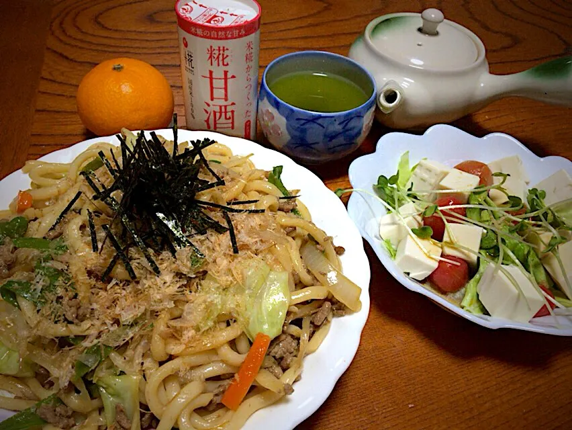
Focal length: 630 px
> How long is it, the teapot lid?
86mm
> Determine the physical width of the blue and white patterned cup near (x=315, y=125).
82mm
> Set the gripper width for the mandarin orange: how wide is it?
68mm
